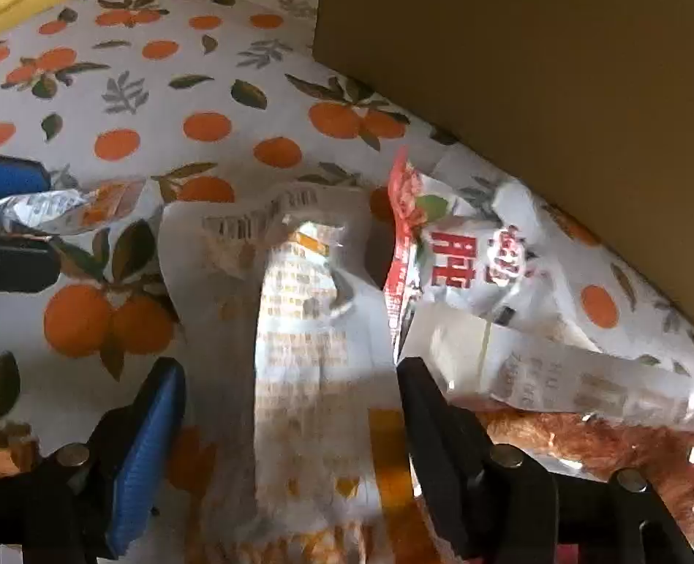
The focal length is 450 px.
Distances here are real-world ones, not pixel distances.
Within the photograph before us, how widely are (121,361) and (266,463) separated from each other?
5.9 cm

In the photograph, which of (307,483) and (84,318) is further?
(84,318)

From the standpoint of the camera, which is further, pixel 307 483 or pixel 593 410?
pixel 593 410

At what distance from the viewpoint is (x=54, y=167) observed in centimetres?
14.9

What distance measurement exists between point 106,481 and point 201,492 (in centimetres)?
4.2

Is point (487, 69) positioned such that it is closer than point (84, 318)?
No

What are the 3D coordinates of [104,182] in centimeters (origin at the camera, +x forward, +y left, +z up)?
(15.0, 9.1, 3.7)

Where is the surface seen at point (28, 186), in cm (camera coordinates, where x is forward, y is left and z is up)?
(12.0, 10.5, 3.1)

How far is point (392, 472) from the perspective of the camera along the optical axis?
9.5 centimetres

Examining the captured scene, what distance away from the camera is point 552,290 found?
0.151 meters

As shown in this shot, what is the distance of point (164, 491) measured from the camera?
10.2 cm

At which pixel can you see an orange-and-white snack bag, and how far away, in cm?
(308, 355), 10.5 cm

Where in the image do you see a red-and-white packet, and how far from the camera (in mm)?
[454, 253], 140 mm

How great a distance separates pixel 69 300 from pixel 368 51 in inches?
6.62

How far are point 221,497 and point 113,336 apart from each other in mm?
62

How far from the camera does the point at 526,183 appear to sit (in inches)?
7.56

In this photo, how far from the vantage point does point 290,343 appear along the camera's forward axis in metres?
0.104

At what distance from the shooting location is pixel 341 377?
0.104 meters

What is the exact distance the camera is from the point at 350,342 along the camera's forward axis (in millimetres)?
109
